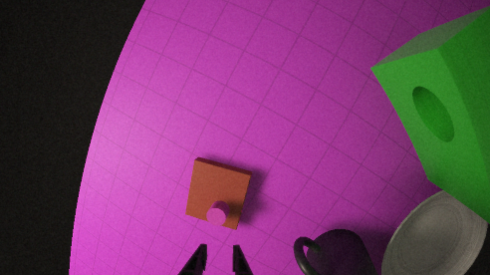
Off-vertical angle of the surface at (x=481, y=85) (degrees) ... 90
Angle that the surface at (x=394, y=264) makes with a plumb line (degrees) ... 58
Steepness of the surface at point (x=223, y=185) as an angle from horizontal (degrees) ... 0
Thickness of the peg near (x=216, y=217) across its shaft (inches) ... 0.8
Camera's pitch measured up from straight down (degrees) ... 12
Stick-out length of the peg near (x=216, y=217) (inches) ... 0.8
